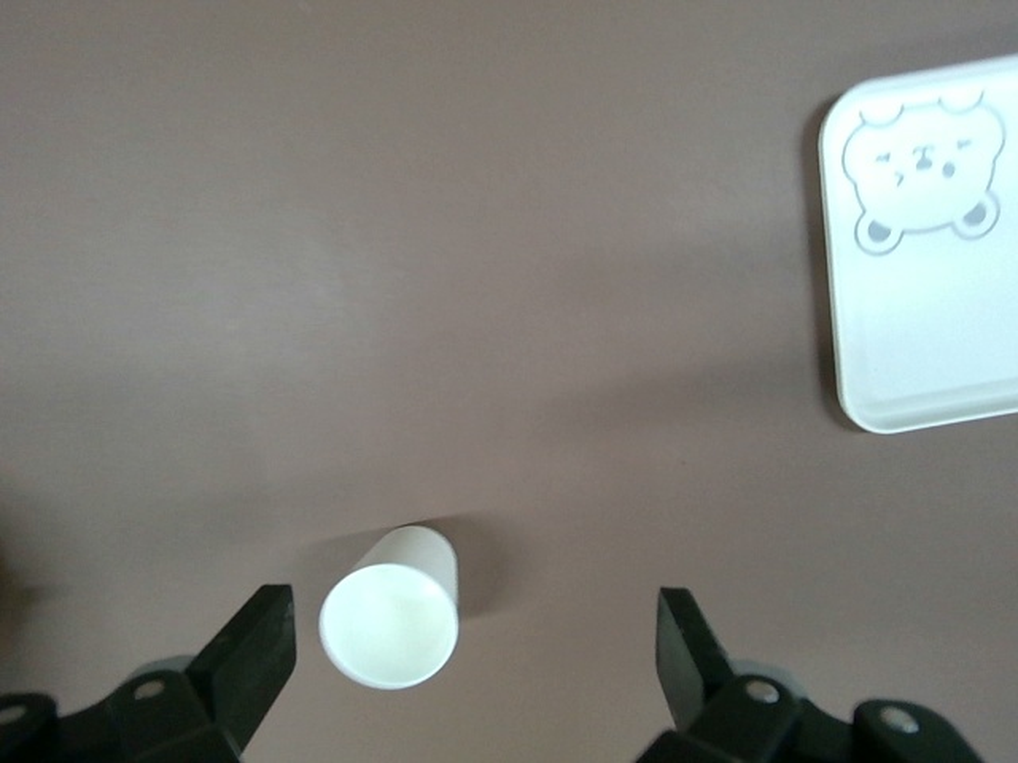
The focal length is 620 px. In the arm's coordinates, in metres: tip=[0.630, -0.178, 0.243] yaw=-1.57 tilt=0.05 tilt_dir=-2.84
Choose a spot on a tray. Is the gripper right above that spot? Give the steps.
Tray: pixel (916, 151)
Where the gripper would land: (493, 430)
Gap right in the picture ≈ 0.270 m
Gap up in the picture ≈ 0.174 m
Picture right, in the arm's axes = (cos(yaw), sin(yaw)) = (cos(-1.57), sin(-1.57)) = (0.001, -1.000)
Picture up, in the arm's axes = (-sin(yaw), cos(yaw)) = (1.000, 0.001)
Move = gap right * picture right + gap up * picture up = 0.270 * (0.001, -1.000) + 0.174 * (1.000, 0.001) = (0.174, -0.270) m
New position = tip + move = (0.630, -0.178) + (0.174, -0.270) = (0.804, -0.448) m
Length of the move = sqrt(0.174^2 + (-0.270)^2) = 0.321 m
Lined up (within 0.02 m)? 0.321 >= 0.02, so no
